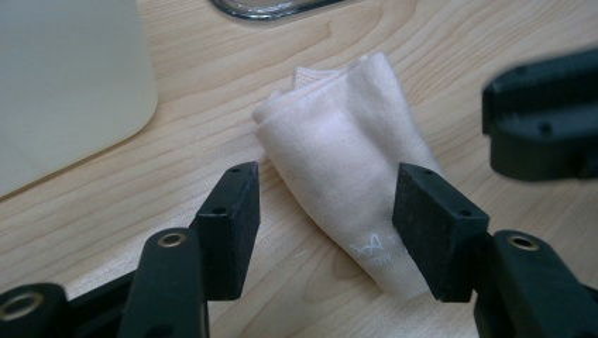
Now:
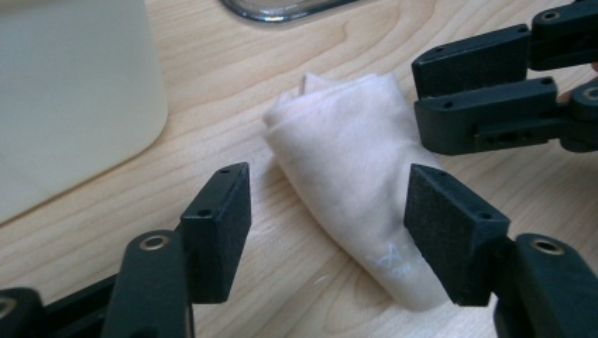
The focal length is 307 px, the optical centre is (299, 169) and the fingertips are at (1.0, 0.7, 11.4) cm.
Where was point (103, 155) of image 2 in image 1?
[95, 138]
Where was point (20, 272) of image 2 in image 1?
[14, 245]
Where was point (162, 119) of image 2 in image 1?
[152, 107]
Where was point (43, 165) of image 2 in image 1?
[39, 144]
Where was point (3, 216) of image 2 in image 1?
[1, 192]
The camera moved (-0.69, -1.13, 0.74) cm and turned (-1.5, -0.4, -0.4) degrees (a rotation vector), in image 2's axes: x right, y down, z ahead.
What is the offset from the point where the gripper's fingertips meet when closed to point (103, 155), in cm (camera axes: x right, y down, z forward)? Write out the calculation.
Match in image 1: (95, 138)
Lens distortion: small
Without the rotation = (95, 138) rotated by (1.5, 0.4, 0.4) degrees = (98, 129)
Shift in y = 129 − 155 = -26 px
Pixels from centre = 129 − 169 = -40 px
Depth = (focal length × move down − pixels from centre × move ahead) ÷ shift = (307 × (-1.13) − (-40) × 0.74) ÷ (-26) = (-346.91 − (-29.6)) ÷ (-26) = -317.31 ÷ (-26) = 12.2 cm
Right of the camera = (x − centre x) × depth ÷ focal length = (103 − 299) × 12.2 ÷ 307 = -7.8 cm
Down from the camera = (y − centre y) × depth ÷ focal length = (155 − 169) × 12.2 ÷ 307 = -0.6 cm
From the fingertips = (right, down, depth) − fingertips = (-7.8, -0.6, 12.2) − (1.0, 0.7, 11.4) = (-8.8, -1.3, 0.8) cm
Between the fingers? no
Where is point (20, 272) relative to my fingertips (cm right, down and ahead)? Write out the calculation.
Match in image 1: (14, 245)
Lens distortion: small
Without the rotation = (14, 245) rotated by (1.5, 0.4, 0.4) degrees = (19, 234)
Shift in y = 234 − 272 = -38 px
Pixels from centre = 234 − 169 = 65 px
Depth = (focal length × move down − pixels from centre × move ahead) ÷ shift = (307 × (-1.13) − 65 × 0.74) ÷ (-38) = (-346.91 − 48.1) ÷ (-38) = -395.01 ÷ (-38) = 10.4 cm
Right of the camera = (x − centre x) × depth ÷ focal length = (20 − 299) × 10.4 ÷ 307 = -9.5 cm
Down from the camera = (y − centre y) × depth ÷ focal length = (272 − 169) × 10.4 ÷ 307 = 3.5 cm
From the fingertips = (right, down, depth) − fingertips = (-9.5, 3.5, 10.4) − (1.0, 0.7, 11.4) = (-10.5, 2.8, -1.0) cm
Between the fingers? no
